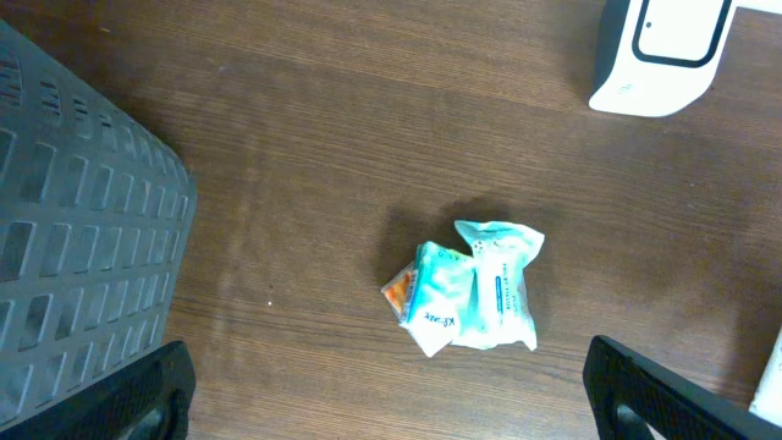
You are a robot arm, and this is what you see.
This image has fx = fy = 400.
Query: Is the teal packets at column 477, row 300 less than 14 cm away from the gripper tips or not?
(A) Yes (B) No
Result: B
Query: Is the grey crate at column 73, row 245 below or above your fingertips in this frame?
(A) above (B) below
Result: A
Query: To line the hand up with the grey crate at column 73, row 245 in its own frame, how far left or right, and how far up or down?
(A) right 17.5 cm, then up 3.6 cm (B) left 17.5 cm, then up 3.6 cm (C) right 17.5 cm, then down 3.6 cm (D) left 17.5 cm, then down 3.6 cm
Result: D
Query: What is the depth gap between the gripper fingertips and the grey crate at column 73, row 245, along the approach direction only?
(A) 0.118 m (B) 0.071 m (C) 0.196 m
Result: A
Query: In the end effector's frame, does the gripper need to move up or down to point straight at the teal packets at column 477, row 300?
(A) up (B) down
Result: B
